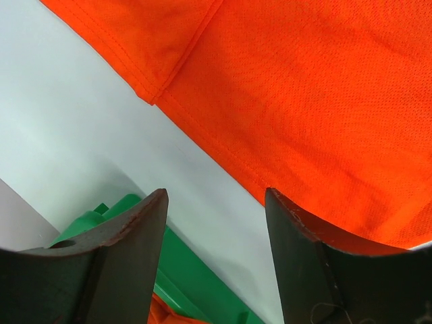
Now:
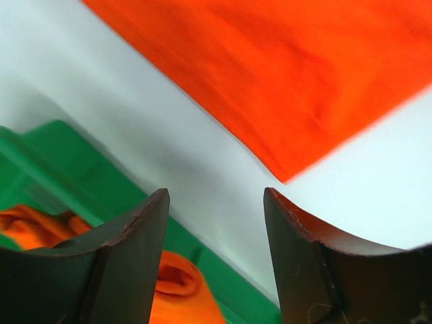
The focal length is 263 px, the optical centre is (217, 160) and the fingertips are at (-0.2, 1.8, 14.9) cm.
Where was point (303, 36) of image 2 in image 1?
[361, 169]
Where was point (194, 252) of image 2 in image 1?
[240, 316]
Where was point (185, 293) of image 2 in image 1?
out of view
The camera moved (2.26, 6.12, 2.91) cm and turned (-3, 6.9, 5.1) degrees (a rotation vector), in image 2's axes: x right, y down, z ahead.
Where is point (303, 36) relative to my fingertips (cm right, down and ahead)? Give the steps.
Match in image 1: (361, 169)
Lens distortion: small
Without the rotation = (361, 169) rotated by (3, -6.9, -5.1) degrees = (322, 144)
Disparity in y = 144 - 36 = 108 px
Pixels from centre = 144 - 160 = -16 px
Depth = (focal length * move down - pixels from centre * move ahead) / disparity = (263 * 6.12 - (-16) * 2.91) / 108 = (1609.56 - (-46.56)) / 108 = 1656.12 / 108 = 15.3 cm
Right of the camera = (x - centre x) * depth / focal length = (303 - 217) * 15.3 / 263 = 5.0 cm
Down from the camera = (y - centre y) * depth / focal length = (36 - 160) * 15.3 / 263 = -7.2 cm
From the fingertips = (right, down, depth) - fingertips = (5.0, -7.2, 15.3) - (-0.2, 1.8, 14.9) = (5.2, -9.0, 0.4) cm
If I closed now, would that point be between the fingertips? no
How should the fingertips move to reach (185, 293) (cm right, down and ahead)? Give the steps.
Match in image 1: out of view, so can't triangulate
Depth ≈ 17.5 cm
Right of the camera ≈ -2.1 cm
Down from the camera ≈ 9.0 cm
From the fingertips = (right, down, depth) - fingertips = (-2.1, 9.0, 17.5) - (-0.2, 1.8, 14.9) = (-1.9, 7.2, 2.6) cm
If I closed now, would that point be between the fingertips? no
